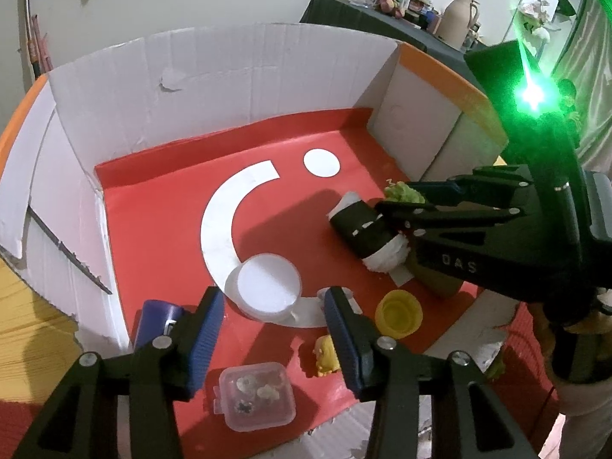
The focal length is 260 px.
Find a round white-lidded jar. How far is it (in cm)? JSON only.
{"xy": [267, 287], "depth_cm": 14.2}
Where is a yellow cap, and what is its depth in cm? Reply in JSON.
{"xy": [398, 311], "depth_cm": 14.7}
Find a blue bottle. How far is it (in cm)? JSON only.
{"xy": [155, 317], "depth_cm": 10.9}
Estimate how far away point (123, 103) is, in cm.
13.2
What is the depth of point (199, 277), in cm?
15.2
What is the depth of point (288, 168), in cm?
20.9
